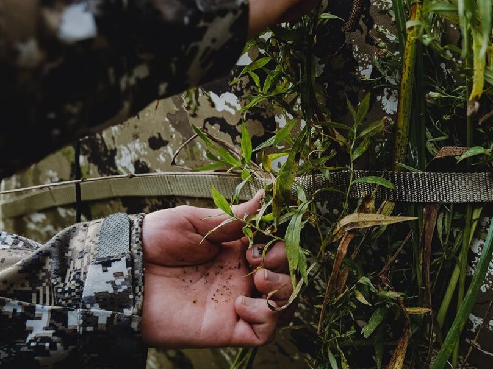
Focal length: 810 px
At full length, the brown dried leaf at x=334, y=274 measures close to 9 cm.
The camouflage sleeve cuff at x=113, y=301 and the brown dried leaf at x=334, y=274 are 20 cm apart.
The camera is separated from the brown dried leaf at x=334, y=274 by 62 cm.
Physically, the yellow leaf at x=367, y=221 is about 6 cm in length.
